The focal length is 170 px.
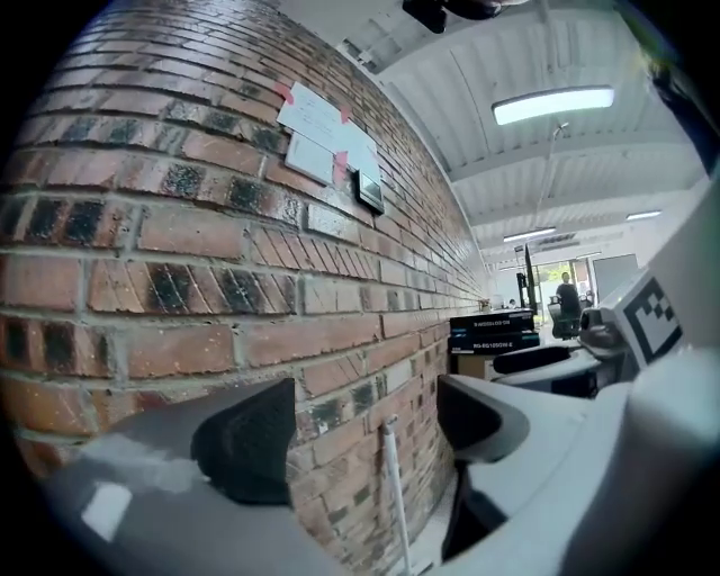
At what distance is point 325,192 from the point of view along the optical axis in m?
0.269

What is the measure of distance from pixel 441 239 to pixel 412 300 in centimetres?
53.6

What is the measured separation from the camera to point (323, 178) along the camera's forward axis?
0.256m

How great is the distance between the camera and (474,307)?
1.461 metres

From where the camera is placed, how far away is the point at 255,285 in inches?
6.88

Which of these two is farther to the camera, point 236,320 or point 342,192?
point 342,192

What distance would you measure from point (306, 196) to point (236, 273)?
0.530ft

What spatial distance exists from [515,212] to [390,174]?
10.969 feet

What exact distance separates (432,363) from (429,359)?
0.038 metres

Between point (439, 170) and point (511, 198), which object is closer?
point (439, 170)

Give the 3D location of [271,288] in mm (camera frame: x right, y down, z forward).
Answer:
(-112, -6, 189)

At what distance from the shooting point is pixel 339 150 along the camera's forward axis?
30.9 centimetres

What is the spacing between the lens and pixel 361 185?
0.330 meters

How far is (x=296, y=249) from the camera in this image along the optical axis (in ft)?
0.721

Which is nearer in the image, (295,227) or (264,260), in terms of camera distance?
(264,260)

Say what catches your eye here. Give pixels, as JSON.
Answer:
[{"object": "distant person", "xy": [567, 302]}, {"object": "thin white broom handle", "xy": [395, 487]}]

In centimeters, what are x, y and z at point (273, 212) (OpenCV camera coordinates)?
(-12.1, -10.8, 19.7)

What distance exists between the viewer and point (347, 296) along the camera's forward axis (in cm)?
28.0
